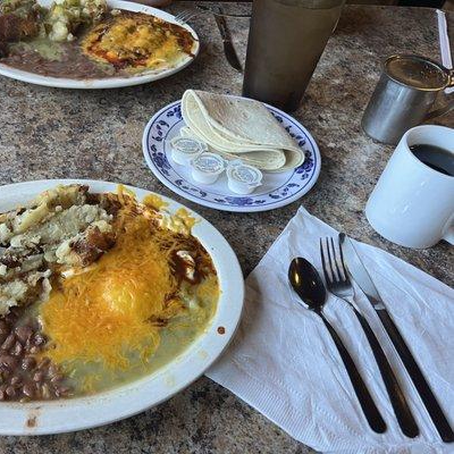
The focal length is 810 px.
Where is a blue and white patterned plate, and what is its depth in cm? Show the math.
Location: (218, 190)
Opposite edges: (143, 153), (313, 181)
Apparent size = √((313 - 143)² + (181 - 153)²) = 172 px
Actual size ≈ 15.8 cm
Distance = focal length × actual size / apparent size = 810 × 15.8 / 172 = 74.4 cm
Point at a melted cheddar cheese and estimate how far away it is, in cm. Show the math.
Location: (126, 297)
Opposite edges: (58, 363), (190, 236)
Apparent size = √((190 - 58)² + (363 - 236)²) = 183 px
Actual size ≈ 14.0 cm
Distance = focal length × actual size / apparent size = 810 × 14.0 / 183 = 62.0 cm
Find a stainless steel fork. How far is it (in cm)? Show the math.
Location: (347, 295)
Opposite edges: (320, 238), (415, 436)
Apparent size = √((415 - 320)² + (436 - 238)²) = 220 px
Actual size ≈ 17.8 cm
Distance = focal length × actual size / apparent size = 810 × 17.8 / 220 = 65.5 cm
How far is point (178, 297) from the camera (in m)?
0.629
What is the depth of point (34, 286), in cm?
62.5
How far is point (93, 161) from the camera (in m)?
0.772
